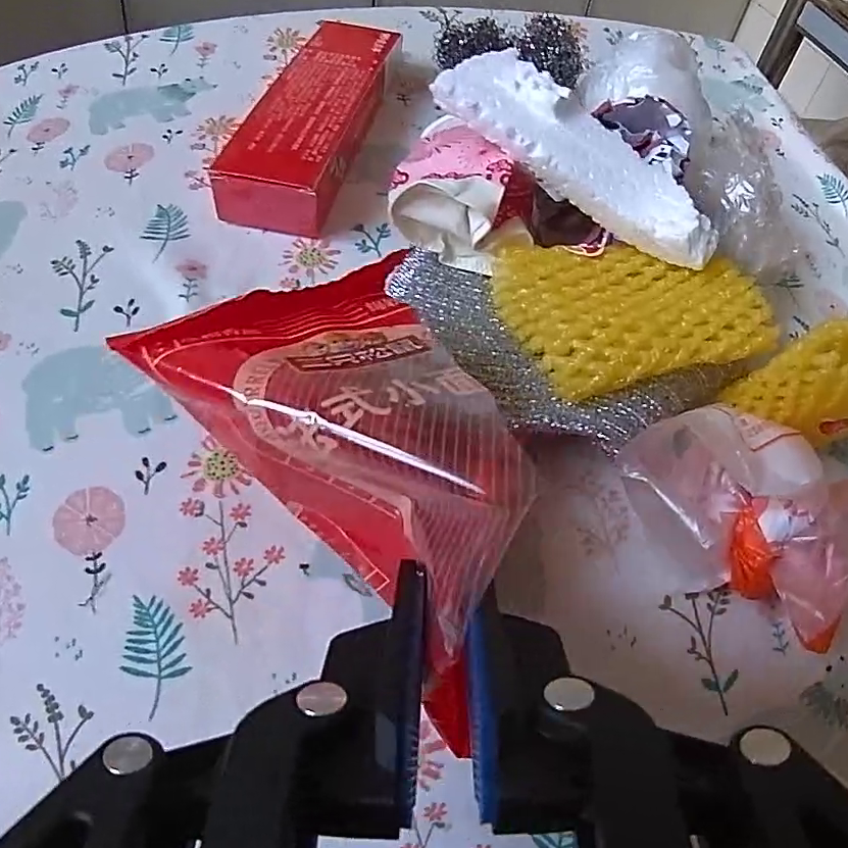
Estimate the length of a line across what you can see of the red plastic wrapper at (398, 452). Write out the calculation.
True size ≈ 4.7 cm
Edges: (310, 528), (479, 384)
Apparent size = √((479 − 310)² + (528 − 384)²) = 222 px
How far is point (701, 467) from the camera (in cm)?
15.1
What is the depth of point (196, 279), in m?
0.204
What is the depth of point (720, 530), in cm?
15.0
